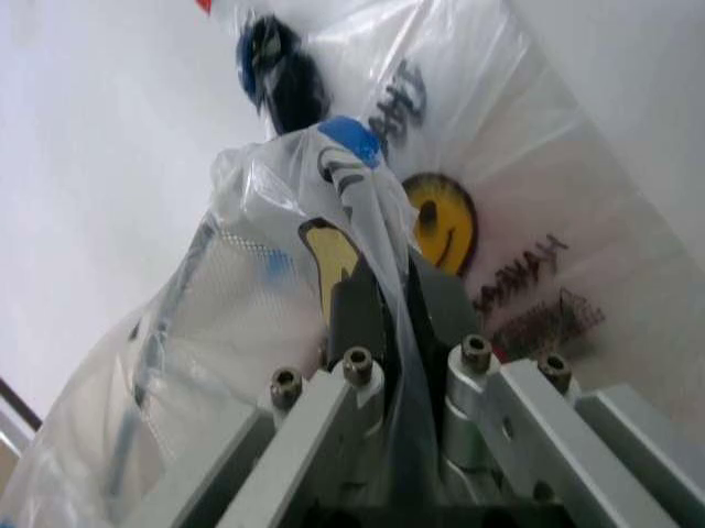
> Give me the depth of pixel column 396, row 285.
approximately 113mm
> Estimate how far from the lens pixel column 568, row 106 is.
approximately 241mm
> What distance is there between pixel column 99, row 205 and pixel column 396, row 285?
approximately 498mm
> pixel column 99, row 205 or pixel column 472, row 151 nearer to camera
pixel column 472, row 151
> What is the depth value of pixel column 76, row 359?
approximately 603mm
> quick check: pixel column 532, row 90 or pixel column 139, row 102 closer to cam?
pixel column 532, row 90
